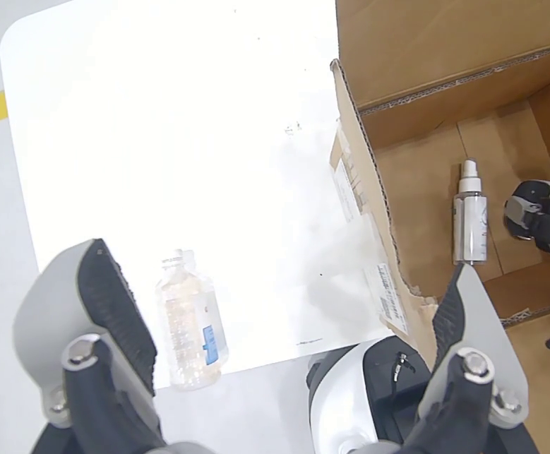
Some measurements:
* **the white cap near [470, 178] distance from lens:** 42.7 cm.
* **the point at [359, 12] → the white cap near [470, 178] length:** 28.1 cm.
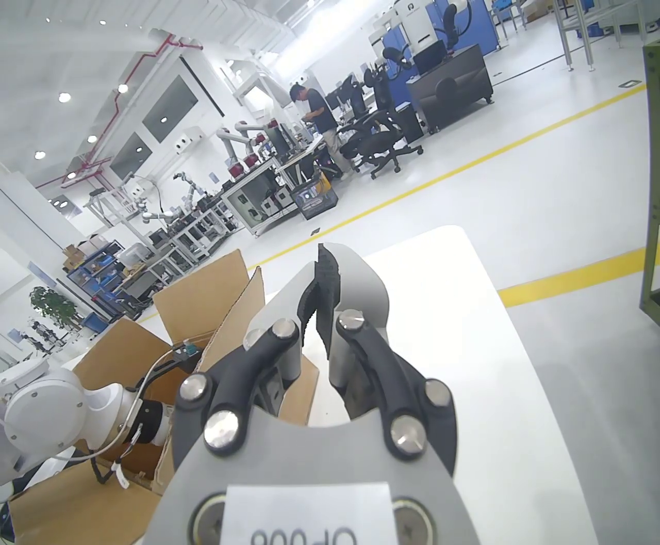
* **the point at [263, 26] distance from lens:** 465.7 cm.
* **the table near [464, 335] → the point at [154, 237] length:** 619.9 cm.
